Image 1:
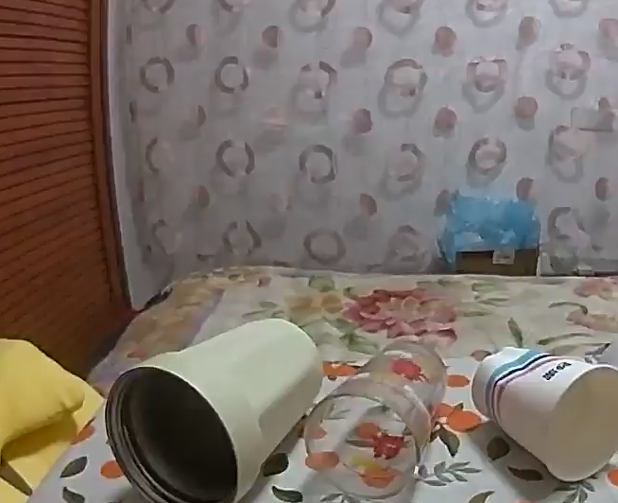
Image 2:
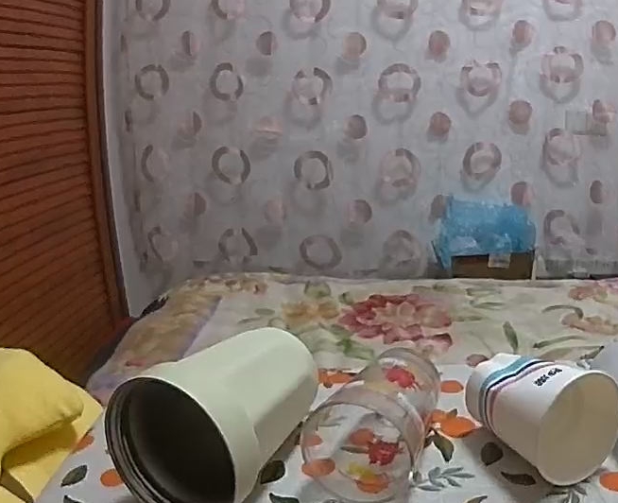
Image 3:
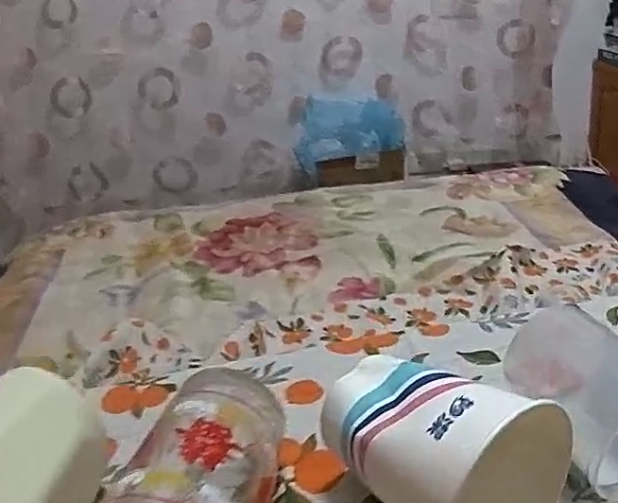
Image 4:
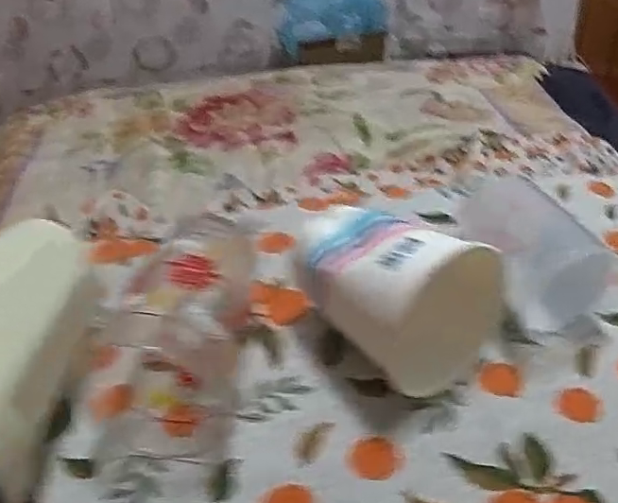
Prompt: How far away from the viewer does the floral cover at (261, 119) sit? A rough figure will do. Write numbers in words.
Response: Four feet.

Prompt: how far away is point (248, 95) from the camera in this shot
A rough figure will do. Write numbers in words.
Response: Four feet.

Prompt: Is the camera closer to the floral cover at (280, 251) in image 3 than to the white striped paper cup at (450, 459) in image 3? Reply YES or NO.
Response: NO.

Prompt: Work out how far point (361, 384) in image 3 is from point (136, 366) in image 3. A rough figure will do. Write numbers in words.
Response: Two feet.

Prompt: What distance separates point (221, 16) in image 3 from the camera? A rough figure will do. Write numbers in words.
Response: Six feet.

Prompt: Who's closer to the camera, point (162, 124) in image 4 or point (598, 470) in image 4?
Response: Point (598, 470) in image 4.

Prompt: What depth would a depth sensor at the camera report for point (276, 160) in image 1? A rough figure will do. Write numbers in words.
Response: Seven feet.

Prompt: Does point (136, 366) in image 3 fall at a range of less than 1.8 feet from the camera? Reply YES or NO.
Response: NO.

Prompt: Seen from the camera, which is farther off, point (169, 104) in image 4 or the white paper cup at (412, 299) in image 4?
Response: Point (169, 104) in image 4.

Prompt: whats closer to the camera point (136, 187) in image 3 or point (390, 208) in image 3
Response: Point (390, 208) in image 3.

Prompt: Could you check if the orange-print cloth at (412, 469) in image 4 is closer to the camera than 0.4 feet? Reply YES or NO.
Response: NO.

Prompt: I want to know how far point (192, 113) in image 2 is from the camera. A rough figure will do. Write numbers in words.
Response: Seven feet.

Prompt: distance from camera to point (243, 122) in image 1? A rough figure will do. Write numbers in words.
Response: Seven feet.

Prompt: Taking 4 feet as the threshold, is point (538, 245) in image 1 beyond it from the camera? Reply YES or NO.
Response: YES.

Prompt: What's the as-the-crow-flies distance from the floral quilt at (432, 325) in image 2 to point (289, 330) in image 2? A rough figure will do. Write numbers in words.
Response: One foot.

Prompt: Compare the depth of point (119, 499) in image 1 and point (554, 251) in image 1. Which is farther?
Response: Point (554, 251) in image 1.

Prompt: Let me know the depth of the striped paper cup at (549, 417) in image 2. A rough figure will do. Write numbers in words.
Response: One foot.

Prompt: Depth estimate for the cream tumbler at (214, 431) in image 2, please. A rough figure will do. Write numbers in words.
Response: One foot.

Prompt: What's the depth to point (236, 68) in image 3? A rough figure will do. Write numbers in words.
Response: Seven feet.

